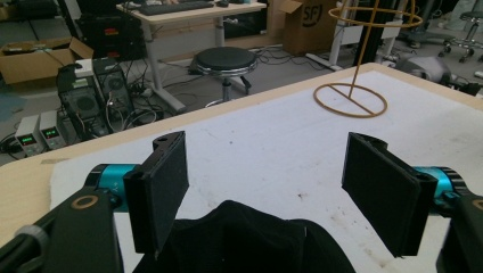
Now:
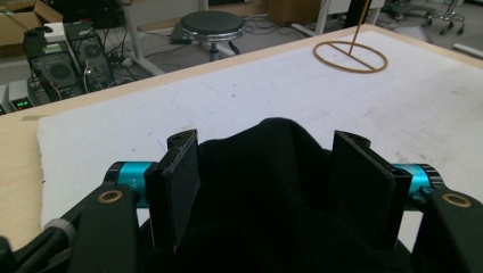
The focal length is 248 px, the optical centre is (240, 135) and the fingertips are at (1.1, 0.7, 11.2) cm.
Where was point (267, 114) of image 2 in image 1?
[260, 162]
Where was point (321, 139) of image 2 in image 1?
[311, 192]
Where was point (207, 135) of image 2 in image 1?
[201, 185]
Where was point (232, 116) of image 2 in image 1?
[227, 165]
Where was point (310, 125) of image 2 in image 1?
[301, 176]
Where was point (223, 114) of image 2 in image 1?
[219, 162]
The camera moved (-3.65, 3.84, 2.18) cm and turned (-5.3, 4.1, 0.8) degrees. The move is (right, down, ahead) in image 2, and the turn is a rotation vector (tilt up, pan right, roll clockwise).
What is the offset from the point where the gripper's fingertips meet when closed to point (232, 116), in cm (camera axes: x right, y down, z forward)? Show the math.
Same point in image 1: (227, 165)
Lens distortion: small
With the camera's turn undone = (227, 165) rotated by (5.3, -4.1, -0.8) degrees = (210, 142)
Shift in y = 142 - 116 = 26 px
Pixels from centre = 142 - 135 = 7 px
Depth = (focal length × move down - pixels from centre × move ahead) / shift = (248 × 3.84 - 7 × 2.18) / 26 = (952.32 - 15.26) / 26 = 937.06 / 26 = 36.0 cm
Right of the camera = (x - centre x) × depth / focal length = (232 - 240) × 36.0 / 248 = -1.2 cm
Down from the camera = (y - centre y) × depth / focal length = (116 - 135) × 36.0 / 248 = -2.8 cm
Offset = (right, down, depth) - fingertips = (-1.2, -2.8, 36.0) - (1.1, 0.7, 11.2) = (-2.3, -3.5, 24.8) cm
Would closing now pinch that exact spot? no
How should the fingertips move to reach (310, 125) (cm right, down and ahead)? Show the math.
Same point in image 1: (301, 176)
Lens distortion: small
With the camera's turn undone = (301, 176) rotated by (5.3, -4.1, -0.8) degrees = (282, 152)
Shift in x = 282 - 310 = -28 px
Pixels from centre = 282 - 240 = 42 px
Depth = (focal length × move right - pixels from centre × move ahead) / shift = (248 × (-3.65) - 42 × 2.18) / (-28) = (-905.2 - 91.56) / (-28) = -996.76 / (-28) = 35.6 cm
Right of the camera = (x - centre x) × depth / focal length = (310 - 240) × 35.6 / 248 = 10.0 cm
Down from the camera = (y - centre y) × depth / focal length = (125 - 135) × 35.6 / 248 = -1.4 cm
Offset = (right, down, depth) - fingertips = (10.0, -1.4, 35.6) - (1.1, 0.7, 11.2) = (8.9, -2.1, 24.4) cm
Would closing now pinch that exact spot? no
